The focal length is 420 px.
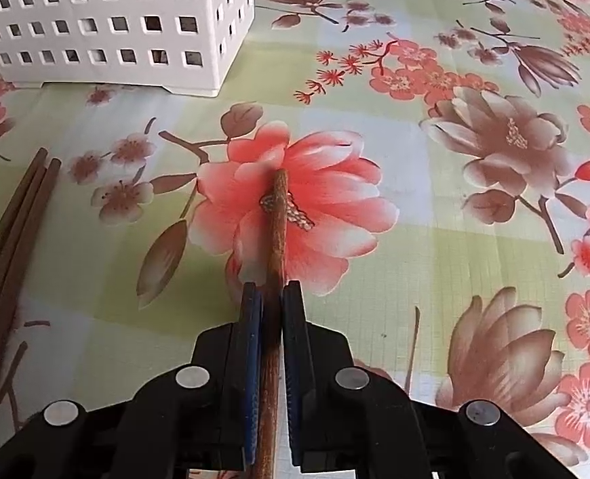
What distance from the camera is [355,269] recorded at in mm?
144

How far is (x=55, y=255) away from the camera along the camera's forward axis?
0.141 m

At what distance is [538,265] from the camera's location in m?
0.146

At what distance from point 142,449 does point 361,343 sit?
8.5 centimetres

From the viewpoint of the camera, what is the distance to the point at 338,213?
6.17 inches

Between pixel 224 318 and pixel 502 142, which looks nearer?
pixel 224 318

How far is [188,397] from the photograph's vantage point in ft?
0.234

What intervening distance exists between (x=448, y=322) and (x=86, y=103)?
0.195m

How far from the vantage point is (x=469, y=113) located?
19.2 centimetres

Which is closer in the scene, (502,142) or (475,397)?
(475,397)

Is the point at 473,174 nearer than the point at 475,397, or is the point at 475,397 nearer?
the point at 475,397

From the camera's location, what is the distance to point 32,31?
0.530ft

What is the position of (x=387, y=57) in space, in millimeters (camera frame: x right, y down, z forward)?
(53, -101, 216)

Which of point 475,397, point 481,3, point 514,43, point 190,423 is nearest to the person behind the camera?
point 190,423

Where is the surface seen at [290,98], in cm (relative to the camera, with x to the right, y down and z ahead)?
(-0.2, -6.7, 19.3)

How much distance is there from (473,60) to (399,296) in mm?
166

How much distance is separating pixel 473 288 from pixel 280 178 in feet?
0.278

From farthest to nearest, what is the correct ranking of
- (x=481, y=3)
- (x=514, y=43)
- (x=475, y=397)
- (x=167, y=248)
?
(x=481, y=3), (x=514, y=43), (x=167, y=248), (x=475, y=397)

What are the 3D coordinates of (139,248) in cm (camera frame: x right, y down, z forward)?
(-5.6, 0.4, 14.6)

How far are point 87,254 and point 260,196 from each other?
7.0cm

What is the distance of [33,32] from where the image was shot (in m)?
0.162

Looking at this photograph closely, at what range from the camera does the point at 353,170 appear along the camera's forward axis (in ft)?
0.554

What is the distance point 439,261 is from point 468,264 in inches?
0.45
